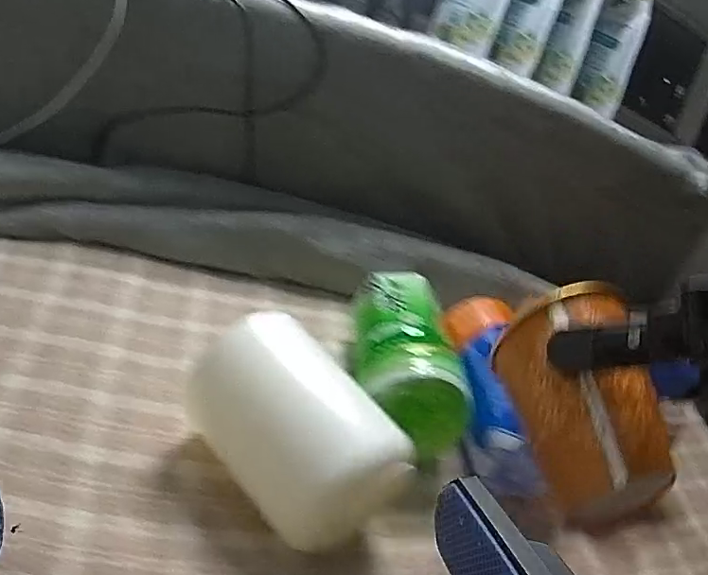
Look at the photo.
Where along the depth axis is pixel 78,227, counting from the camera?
Around 37.9 centimetres

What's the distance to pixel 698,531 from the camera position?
Around 36.7 centimetres

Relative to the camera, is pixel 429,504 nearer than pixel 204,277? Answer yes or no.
Yes

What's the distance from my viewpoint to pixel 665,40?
Around 128.4 centimetres

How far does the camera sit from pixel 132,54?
Around 37.2 centimetres

